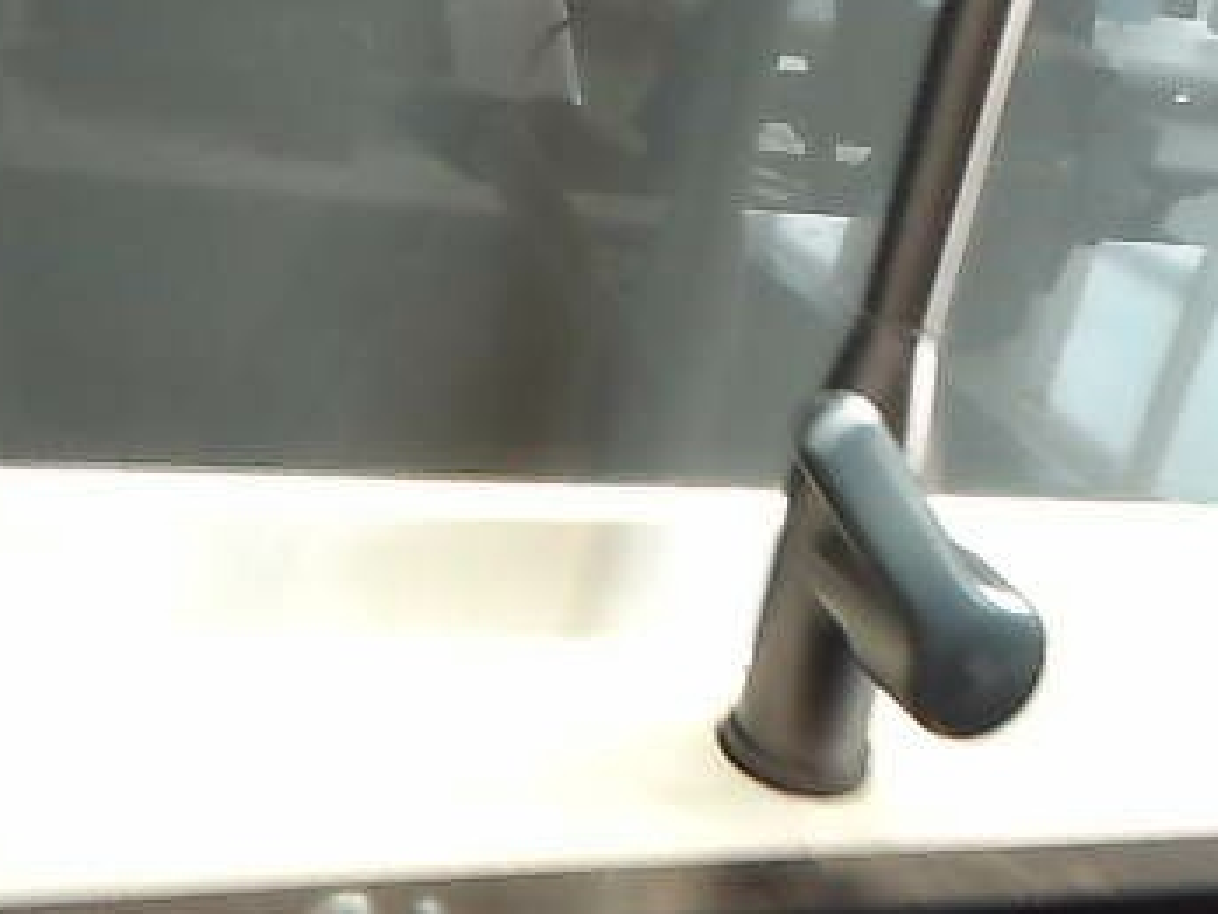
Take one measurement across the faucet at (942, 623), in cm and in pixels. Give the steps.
Real size: about 8.2 cm
Edges: (772, 577), (1046, 652)
Size in pixels = sqrt((1046 - 772)^2 + (652 - 577)^2) = 284 px
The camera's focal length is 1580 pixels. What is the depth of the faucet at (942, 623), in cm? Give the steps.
Distance from the camera = focal length * real size / size in pixels = 1580 * 8.2 / 284 = 45.6 cm
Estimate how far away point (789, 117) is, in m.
0.51
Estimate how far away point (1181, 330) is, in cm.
58.9
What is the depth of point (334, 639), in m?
0.50
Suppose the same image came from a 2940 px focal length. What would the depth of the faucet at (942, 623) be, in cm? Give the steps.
Distance from the camera = focal length * real size / size in pixels = 2940 * 8.2 / 284 = 84.9 cm
